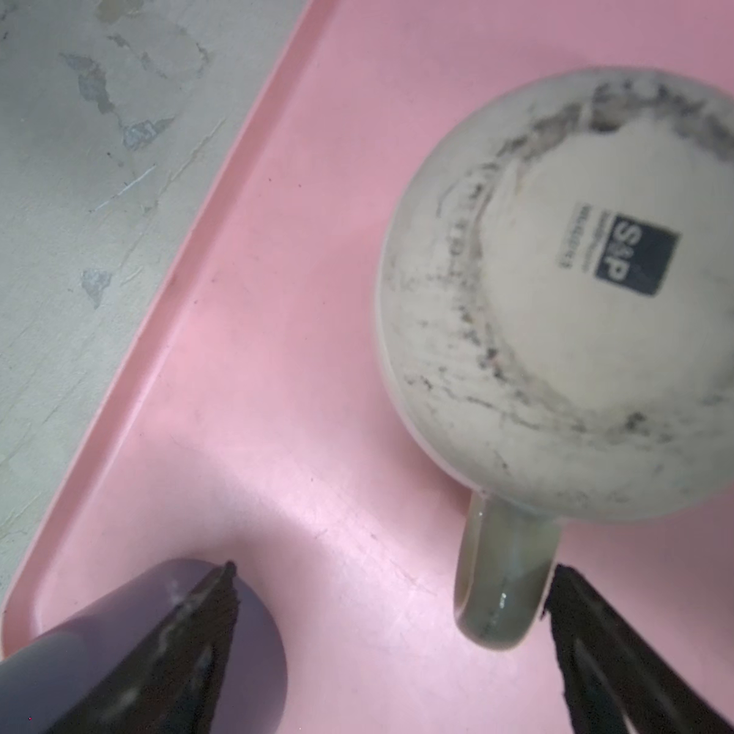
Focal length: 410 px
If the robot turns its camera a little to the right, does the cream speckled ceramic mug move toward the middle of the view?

Yes.

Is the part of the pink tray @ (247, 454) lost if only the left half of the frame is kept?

No.

